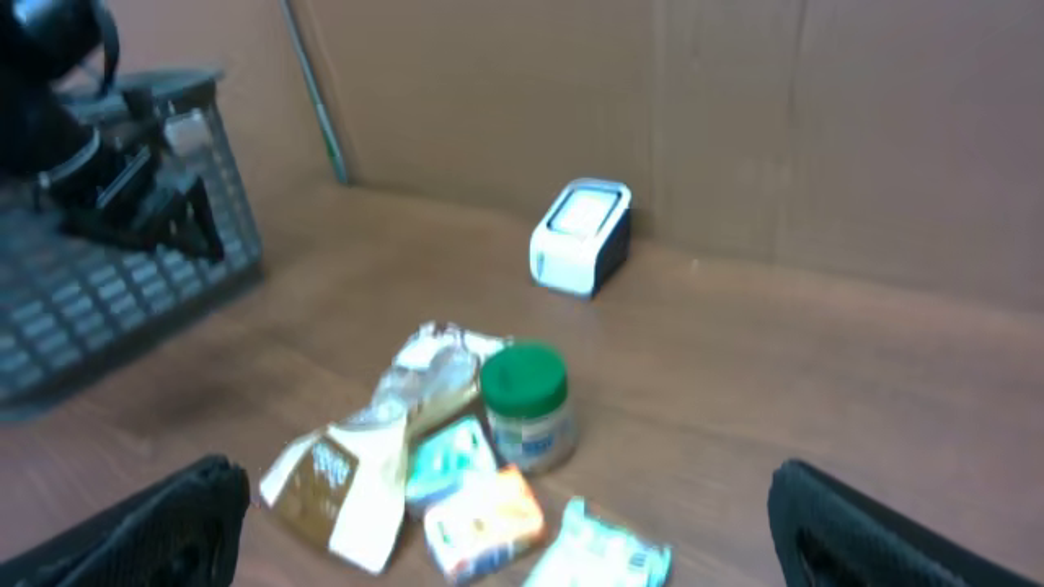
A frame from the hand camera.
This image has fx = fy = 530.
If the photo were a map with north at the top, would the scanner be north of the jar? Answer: yes
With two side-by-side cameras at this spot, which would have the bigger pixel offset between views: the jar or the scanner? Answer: the jar
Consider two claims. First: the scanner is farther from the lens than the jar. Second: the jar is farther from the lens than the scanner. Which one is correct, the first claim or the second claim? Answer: the first claim
